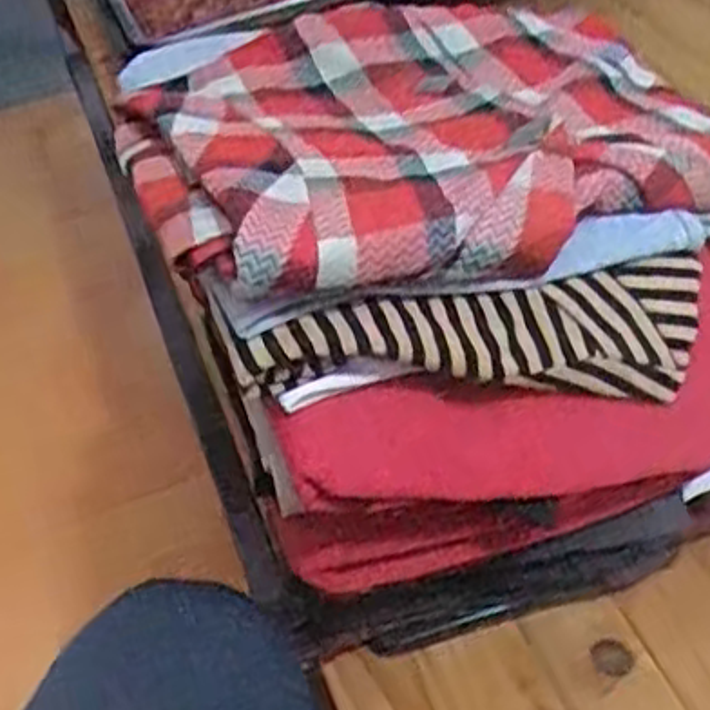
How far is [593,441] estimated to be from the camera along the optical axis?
41.3 centimetres

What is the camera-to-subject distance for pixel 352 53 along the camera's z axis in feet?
1.759

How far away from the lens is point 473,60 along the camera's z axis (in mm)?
547

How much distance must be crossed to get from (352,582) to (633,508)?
130 mm

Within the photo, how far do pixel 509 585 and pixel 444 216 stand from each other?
0.198 metres

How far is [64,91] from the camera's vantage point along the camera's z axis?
65.87 inches

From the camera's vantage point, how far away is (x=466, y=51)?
0.557 meters

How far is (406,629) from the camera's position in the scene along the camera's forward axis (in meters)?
0.519

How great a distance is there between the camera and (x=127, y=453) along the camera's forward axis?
1187mm

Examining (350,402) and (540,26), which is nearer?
(350,402)

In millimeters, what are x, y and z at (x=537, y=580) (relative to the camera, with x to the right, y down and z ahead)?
(87, 108, 500)

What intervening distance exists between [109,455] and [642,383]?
88.8 cm

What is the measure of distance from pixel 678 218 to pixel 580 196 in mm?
49

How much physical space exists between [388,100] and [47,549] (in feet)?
3.029

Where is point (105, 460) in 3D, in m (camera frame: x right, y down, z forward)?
(-0.285, 0.122, 1.211)

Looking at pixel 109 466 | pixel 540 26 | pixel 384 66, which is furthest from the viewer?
pixel 109 466

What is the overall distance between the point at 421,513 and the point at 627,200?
0.154 meters

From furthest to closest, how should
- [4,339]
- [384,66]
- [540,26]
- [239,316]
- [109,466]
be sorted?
[4,339], [109,466], [540,26], [384,66], [239,316]

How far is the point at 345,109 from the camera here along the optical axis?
1.671 ft

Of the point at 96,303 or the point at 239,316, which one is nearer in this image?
the point at 239,316

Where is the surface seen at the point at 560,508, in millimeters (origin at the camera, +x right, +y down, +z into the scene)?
(87, 65, 442)

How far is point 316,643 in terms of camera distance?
1.714ft

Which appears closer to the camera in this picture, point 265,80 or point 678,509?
point 678,509
